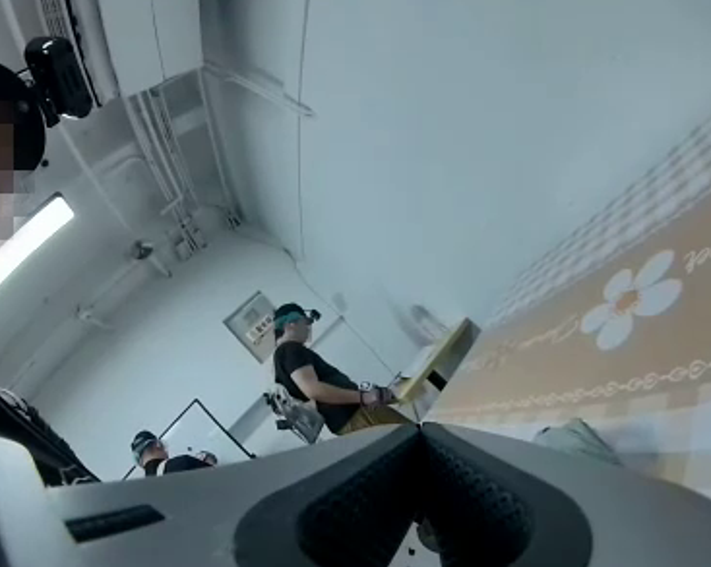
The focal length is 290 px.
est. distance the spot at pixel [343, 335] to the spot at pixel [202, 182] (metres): 1.99
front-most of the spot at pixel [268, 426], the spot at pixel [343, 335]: spot at pixel [268, 426]
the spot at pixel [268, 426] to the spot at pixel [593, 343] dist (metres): 2.69
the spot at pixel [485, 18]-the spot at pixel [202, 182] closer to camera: spot at pixel [485, 18]
